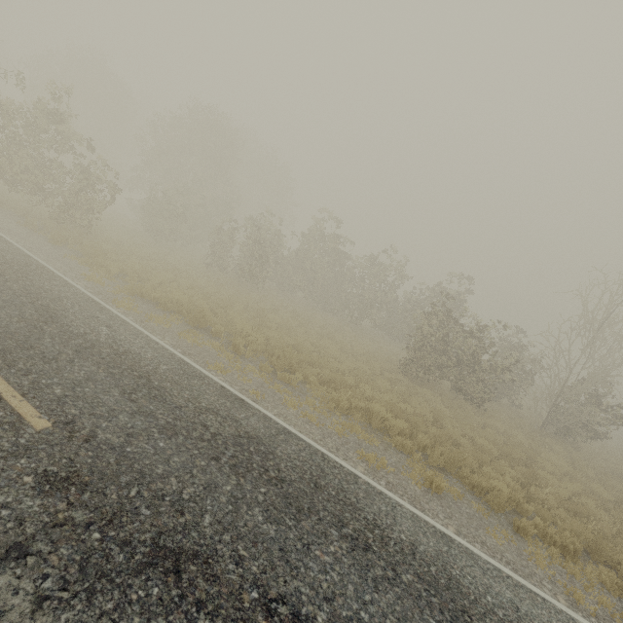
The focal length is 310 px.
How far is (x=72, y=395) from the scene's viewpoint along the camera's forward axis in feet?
15.7

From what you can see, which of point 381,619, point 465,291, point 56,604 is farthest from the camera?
point 465,291

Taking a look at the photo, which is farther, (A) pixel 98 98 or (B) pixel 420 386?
(A) pixel 98 98

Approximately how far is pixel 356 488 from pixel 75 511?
430cm

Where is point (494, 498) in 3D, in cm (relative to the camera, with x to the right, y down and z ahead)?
(442, 453, 754)

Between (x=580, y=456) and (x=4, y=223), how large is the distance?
1114 inches

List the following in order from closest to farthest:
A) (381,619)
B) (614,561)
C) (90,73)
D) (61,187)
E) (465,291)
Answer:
(381,619), (614,561), (61,187), (465,291), (90,73)

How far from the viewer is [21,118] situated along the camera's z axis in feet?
43.5

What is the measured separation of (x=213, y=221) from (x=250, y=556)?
1120 inches

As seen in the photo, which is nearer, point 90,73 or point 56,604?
point 56,604

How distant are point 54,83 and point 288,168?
31.6 meters

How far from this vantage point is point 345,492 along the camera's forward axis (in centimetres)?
547

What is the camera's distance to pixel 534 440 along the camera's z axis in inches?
573

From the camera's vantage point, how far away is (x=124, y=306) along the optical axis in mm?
9469

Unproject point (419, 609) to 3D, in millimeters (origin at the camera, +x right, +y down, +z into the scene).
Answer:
(1337, 3708, 3871)

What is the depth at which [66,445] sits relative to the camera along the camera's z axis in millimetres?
3926

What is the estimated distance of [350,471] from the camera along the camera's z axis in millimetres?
6215

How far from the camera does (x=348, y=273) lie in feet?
79.8

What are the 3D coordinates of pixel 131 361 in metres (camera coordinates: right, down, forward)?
(-3.73, 1.04, 6.47)

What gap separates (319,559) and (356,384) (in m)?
7.83

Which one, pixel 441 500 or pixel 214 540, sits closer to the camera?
pixel 214 540

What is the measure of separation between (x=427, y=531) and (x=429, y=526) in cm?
23

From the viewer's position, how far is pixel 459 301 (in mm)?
21812
